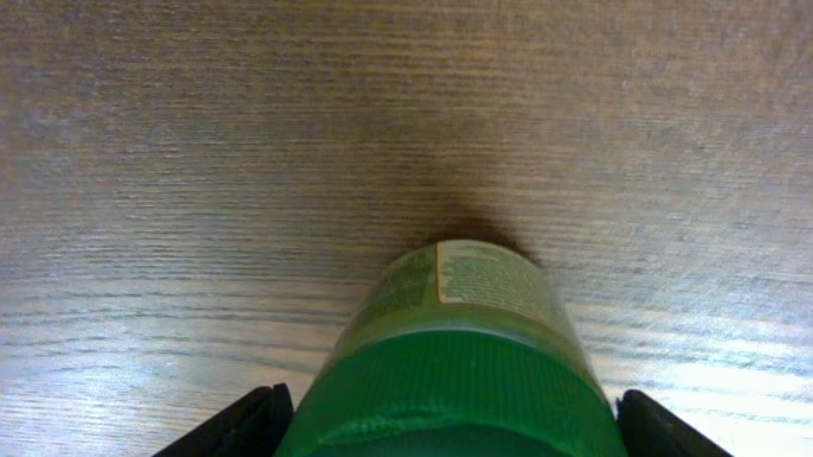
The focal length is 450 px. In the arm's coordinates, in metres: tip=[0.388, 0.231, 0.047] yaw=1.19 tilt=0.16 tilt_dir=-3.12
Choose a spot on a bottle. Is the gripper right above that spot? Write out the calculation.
Bottle: at (460, 364)
Spot straight below the gripper: (452, 311)
Gap right in the image ≈ 0.004 m
Gap up in the image ≈ 0.020 m, after correcting for the viewing angle (in raw pixels, the point is below the landing spot)
Image right, in the arm's axes = (cos(yaw), sin(yaw)) = (cos(1.19), sin(1.19)) = (0.372, 0.928)
Image up, in the arm's axes = (-sin(yaw), cos(yaw)) = (-0.928, 0.372)
Move = gap right × image right + gap up × image up = 0.004 × (0.372, 0.928) + 0.020 × (-0.928, 0.372) = (-0.017, 0.011) m
Target = tip + move = (0.388, 0.231) + (-0.017, 0.011) = (0.371, 0.242) m
Distance to move = √((-0.017)² + 0.011²) = 0.02025 m
Lined up (within 0.02 m)? 0.02025 ≥ 0.02, so no
